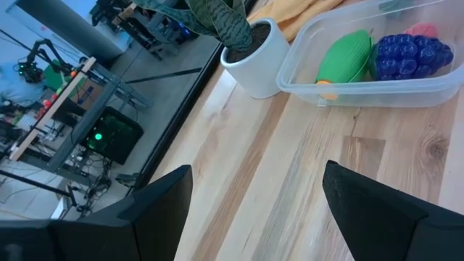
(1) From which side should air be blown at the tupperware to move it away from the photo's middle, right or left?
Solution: Left.
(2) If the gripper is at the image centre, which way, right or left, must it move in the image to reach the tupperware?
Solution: Right.
